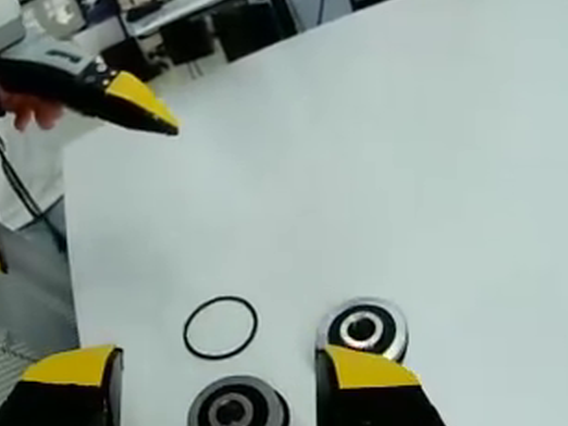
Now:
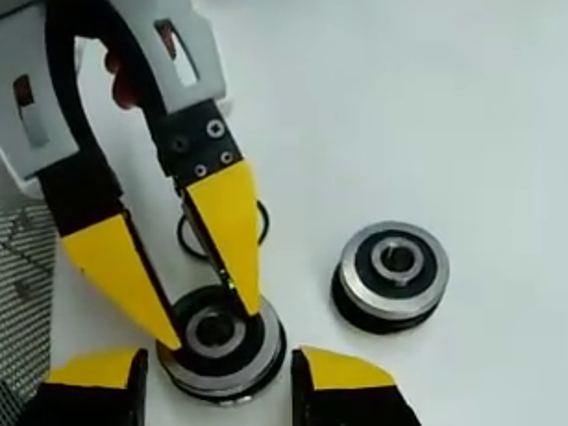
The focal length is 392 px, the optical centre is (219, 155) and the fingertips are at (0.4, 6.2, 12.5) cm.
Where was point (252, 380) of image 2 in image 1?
out of view
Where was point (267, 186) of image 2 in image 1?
[252, 280]
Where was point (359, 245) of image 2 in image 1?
[330, 325]
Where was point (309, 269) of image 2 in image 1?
[296, 346]
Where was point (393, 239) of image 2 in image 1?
[356, 315]
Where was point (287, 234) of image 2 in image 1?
[274, 321]
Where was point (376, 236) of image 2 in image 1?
[342, 314]
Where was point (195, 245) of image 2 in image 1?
[203, 348]
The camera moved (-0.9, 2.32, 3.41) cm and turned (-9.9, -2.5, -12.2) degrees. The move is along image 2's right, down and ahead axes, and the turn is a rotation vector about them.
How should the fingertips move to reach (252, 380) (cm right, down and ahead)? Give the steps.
Match in image 1: out of view, so can't triangulate
Depth by eye ≈ 10.6 cm
Right of the camera ≈ 1.0 cm
Down from the camera ≈ 6.9 cm
From the fingertips = (right, down, depth) − fingertips = (1.0, 6.9, 10.6) − (0.4, 6.2, 12.5) = (0.6, 0.7, -1.9) cm
If I closed now, would that point be between the fingertips? yes
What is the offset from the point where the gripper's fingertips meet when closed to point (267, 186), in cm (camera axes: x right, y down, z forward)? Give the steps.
Match in image 1: (252, 280)
Lens distortion: too large to triangulate
Depth by eye ≈ 19.7 cm
Right of the camera = (x − centre x) × depth / focal length = (267 − 219) × 19.7 / 392 = 2.4 cm
Down from the camera = (y − centre y) × depth / focal length = (186 − 155) × 19.7 / 392 = 1.6 cm
From the fingertips = (right, down, depth) − fingertips = (2.4, 1.6, 19.7) − (0.4, 6.2, 12.5) = (2.0, -4.6, 7.2) cm
If I closed now, would that point be between the fingertips? no
